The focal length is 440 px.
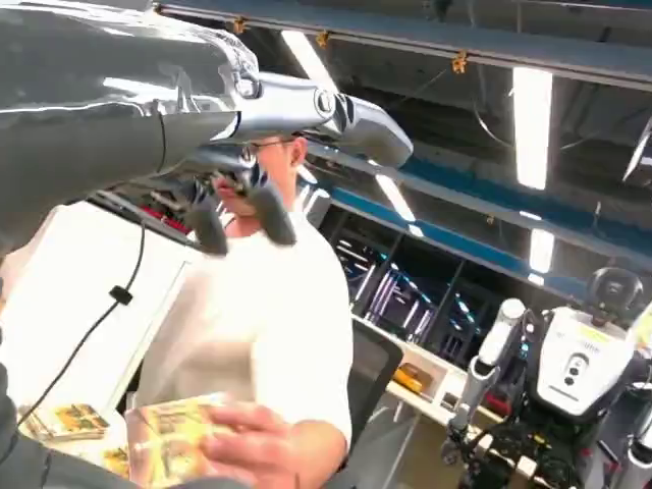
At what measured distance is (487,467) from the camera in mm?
1706

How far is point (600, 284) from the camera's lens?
1.783 metres

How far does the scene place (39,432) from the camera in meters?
0.454

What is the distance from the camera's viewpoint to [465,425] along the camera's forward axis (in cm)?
177.8

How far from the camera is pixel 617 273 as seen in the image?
5.841ft

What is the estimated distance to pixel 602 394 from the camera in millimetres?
1557

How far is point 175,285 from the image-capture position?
0.612m
